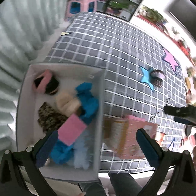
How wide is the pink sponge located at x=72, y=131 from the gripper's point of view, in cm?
It measures about 4.5 cm.

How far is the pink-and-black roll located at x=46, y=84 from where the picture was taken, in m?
The pink-and-black roll located at x=46, y=84 sits about 0.222 m away.

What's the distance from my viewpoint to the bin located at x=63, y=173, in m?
Somewhere near 0.177 m.

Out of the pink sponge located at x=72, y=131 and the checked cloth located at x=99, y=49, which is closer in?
Looks like the pink sponge.

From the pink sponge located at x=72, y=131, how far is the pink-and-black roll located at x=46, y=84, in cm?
14.3 cm or so.

